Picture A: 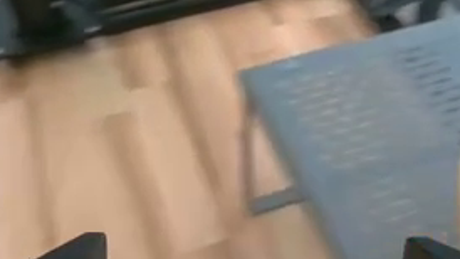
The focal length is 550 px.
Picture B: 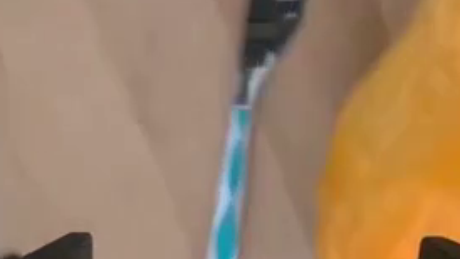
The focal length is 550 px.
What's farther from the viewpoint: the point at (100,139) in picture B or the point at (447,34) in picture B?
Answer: the point at (100,139) in picture B
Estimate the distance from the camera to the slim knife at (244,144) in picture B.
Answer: around 7.7 inches
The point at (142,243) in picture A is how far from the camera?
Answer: around 17.6 inches
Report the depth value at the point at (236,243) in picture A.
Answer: around 17.6 inches
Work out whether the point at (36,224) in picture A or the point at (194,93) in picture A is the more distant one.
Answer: the point at (194,93) in picture A
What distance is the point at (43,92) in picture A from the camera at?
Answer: around 22.8 inches
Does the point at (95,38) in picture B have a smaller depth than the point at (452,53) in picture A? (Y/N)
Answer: Y
